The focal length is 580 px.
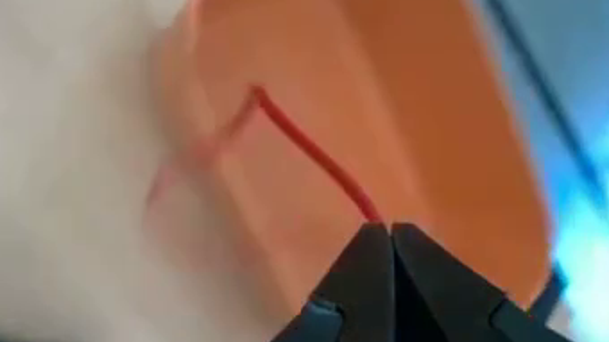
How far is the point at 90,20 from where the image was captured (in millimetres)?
259

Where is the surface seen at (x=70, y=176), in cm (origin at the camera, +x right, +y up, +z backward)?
(-9.8, -0.2, -24.9)

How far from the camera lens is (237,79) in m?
0.295

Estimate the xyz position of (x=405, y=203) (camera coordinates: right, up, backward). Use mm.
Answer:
(61, -19, -348)

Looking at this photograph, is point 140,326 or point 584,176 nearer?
point 140,326

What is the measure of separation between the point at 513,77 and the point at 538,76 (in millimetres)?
139

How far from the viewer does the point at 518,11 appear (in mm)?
1864

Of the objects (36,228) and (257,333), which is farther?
(257,333)

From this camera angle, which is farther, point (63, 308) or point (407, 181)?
point (407, 181)

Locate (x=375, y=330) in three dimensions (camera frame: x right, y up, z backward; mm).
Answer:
(8, -19, -69)

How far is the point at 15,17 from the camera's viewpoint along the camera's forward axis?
0.795ft

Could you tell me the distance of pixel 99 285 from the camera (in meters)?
0.252

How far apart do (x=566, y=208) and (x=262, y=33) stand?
1.891 meters

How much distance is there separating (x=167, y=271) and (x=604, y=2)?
2.360m

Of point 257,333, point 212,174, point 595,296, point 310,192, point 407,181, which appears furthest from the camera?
point 595,296

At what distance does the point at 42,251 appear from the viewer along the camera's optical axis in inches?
9.47

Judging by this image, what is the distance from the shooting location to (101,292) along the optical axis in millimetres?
252

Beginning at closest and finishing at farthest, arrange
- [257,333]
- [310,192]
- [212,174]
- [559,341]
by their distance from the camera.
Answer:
[559,341]
[212,174]
[257,333]
[310,192]

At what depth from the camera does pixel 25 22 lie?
0.244 metres

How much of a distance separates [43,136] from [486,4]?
1738 millimetres

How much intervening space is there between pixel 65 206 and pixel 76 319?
47 mm

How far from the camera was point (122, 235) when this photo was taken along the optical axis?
0.259 metres
